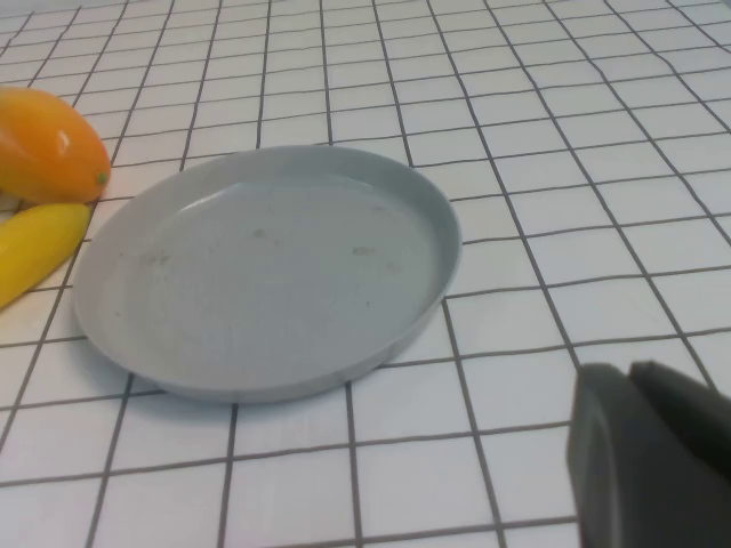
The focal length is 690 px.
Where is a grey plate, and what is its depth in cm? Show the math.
Position in the image: (268, 268)
Opposite edges: (73, 303), (460, 247)
Apparent size = sqrt((460 - 73)^2 + (303 - 247)^2) = 391 px
Real size: about 19.0 cm
Depth = focal length * real size / apparent size = 690 * 19.0 / 391 = 33.5 cm
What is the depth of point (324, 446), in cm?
27.9
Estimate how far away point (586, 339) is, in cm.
31.0
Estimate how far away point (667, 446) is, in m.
0.087
